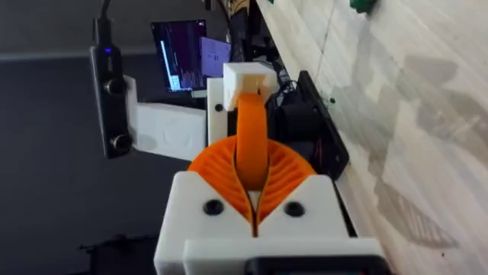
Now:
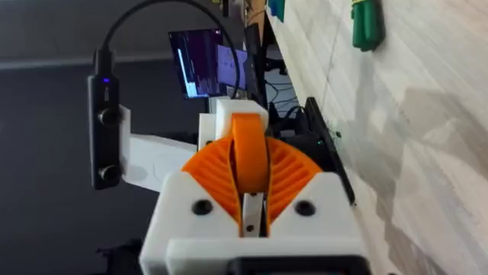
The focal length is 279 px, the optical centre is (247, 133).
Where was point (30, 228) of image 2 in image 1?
[6, 226]
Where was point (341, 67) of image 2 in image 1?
[335, 35]
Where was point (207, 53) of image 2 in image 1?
[191, 45]
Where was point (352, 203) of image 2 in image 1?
[347, 163]
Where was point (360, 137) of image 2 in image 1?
[355, 99]
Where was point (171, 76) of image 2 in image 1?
[153, 69]
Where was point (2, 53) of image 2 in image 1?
out of view
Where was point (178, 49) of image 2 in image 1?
[161, 40]
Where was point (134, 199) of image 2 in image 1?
[117, 193]
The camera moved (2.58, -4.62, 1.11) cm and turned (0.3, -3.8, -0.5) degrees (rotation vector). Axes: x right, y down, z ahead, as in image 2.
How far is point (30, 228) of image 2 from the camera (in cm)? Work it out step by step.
Match in image 1: (6, 226)
Lens distortion: small
Corrected for the turn = (6, 226) rotated by (-0.3, 3.8, 0.5) degrees = (35, 221)
Disparity in y = 221 − 228 = -7 px, too small to triangulate
Depth by eye ≈ 175.2 cm
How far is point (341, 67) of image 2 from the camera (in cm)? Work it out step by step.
Match in image 1: (335, 35)
Lens distortion: small
Corrected for the turn = (335, 35) rotated by (-0.3, 3.8, 0.5) degrees = (357, 35)
Disparity in y = 35 − 67 = -32 px
Pixels from centre = 35 − 133 = -98 px
Depth = (focal length × move down − pixels from centre × move ahead) / disparity = (279 × (-4.62) − (-98) × 1.11) / (-32) = (-1288.98 − (-108.78)) / (-32) = -1180.2 / (-32) = 36.9 cm
